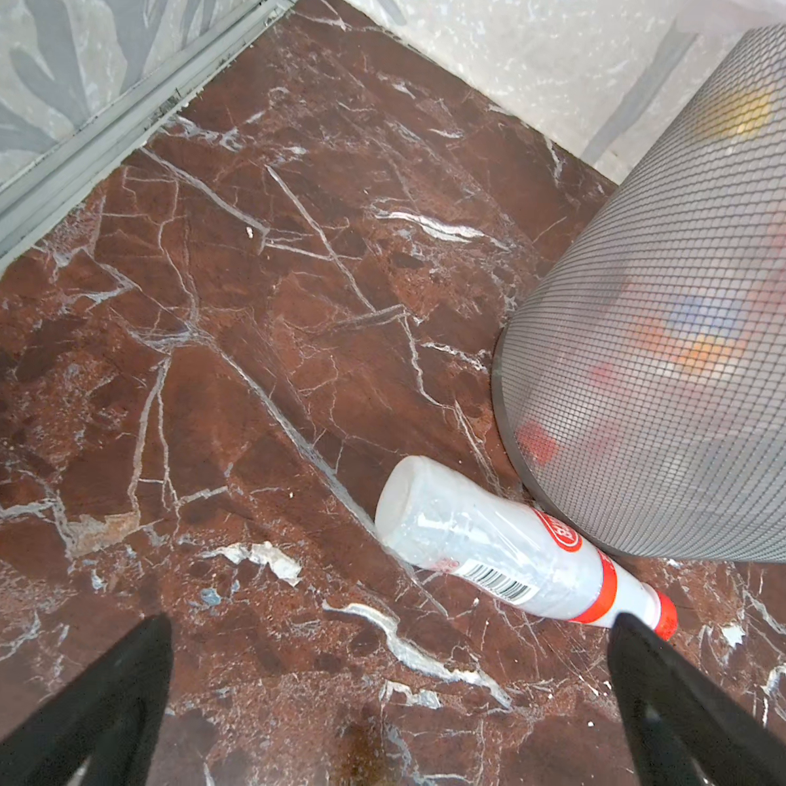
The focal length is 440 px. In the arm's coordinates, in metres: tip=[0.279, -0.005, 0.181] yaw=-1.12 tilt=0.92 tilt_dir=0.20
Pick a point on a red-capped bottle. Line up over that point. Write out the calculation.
Red-capped bottle: pixel (503, 545)
Where the gripper would land: (289, 619)
Gap right in the image ≈ 0.105 m
Gap up in the image ≈ 0.033 m
Image right, in the arm's axes = (cos(yaw), sin(yaw)) = (cos(-1.12), sin(-1.12)) = (0.436, -0.900)
Image up, in the arm's axes = (-sin(yaw), cos(yaw)) = (0.900, 0.436)
Move = gap right × image right + gap up × image up = 0.105 × (0.436, -0.900) + 0.033 × (0.900, 0.436) = (0.075, -0.080) m
Target = tip + move = (0.279, -0.005) + (0.075, -0.080) = (0.354, -0.085) m
Distance to move = √(0.075² + (-0.080)²) = 0.110 m
Lined up before moving (within 0.02 m)? 0.110 ≥ 0.02, so no
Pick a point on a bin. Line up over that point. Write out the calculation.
Bin: pixel (781, 306)
Where the gripper would land: (289, 619)
Gap right in the image ≈ 0.137 m
Gap up in the image ≈ 0.093 m
Image right, in the arm's axes = (cos(yaw), sin(yaw)) = (cos(-1.12), sin(-1.12)) = (0.436, -0.900)
Image up, in the arm's axes = (-sin(yaw), cos(yaw)) = (0.900, 0.436)
Move = gap right × image right + gap up × image up = 0.137 × (0.436, -0.900) + 0.093 × (0.900, 0.436) = (0.143, -0.083) m
Target = tip + move = (0.279, -0.005) + (0.143, -0.083) = (0.422, -0.088) m
Distance to move = √(0.143² + (-0.083)²) = 0.165 m
Lined up before moving (within 0.02 m)? 0.165 ≥ 0.02, so no
